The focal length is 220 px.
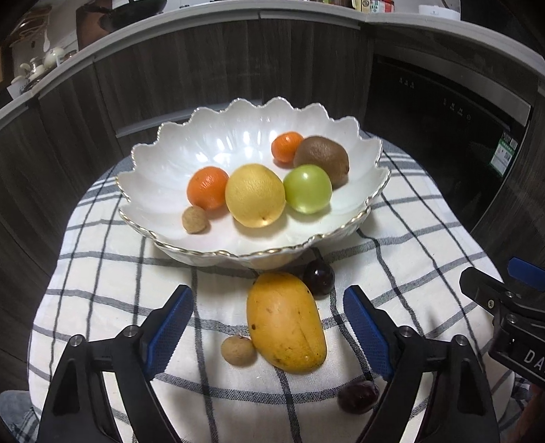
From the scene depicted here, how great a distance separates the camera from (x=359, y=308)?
89 mm

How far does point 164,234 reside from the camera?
174 millimetres

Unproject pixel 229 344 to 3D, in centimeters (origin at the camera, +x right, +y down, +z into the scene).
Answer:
(-2.8, 8.0, 12.3)

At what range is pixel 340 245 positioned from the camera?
0.195m

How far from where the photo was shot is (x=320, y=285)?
15.6cm

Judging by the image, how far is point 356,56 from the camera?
1.890 ft

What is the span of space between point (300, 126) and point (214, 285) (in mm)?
247

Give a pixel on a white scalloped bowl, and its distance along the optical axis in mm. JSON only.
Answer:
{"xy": [158, 201], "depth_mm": 213}

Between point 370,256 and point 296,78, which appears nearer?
point 370,256

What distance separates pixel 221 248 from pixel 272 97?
681 mm

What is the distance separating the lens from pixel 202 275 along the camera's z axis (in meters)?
0.180

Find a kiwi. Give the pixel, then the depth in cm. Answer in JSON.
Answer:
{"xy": [322, 159], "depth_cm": 21.4}

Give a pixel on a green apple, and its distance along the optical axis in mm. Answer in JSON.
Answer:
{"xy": [308, 189], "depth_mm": 190}

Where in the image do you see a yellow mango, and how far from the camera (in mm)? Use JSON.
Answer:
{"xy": [285, 323], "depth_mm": 121}

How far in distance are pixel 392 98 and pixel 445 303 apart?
2.166 feet

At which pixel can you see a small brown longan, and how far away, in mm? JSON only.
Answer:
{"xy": [195, 219], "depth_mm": 188}

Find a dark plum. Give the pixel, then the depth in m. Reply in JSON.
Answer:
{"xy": [319, 277], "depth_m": 0.157}

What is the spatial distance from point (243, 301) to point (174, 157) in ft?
0.682

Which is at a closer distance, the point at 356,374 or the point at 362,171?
the point at 356,374

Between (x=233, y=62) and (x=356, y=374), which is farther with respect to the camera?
(x=233, y=62)

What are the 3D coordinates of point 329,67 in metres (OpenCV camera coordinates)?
(0.206, -0.554, 0.610)

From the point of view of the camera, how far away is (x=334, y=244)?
193 millimetres

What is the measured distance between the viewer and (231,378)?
0.120 m
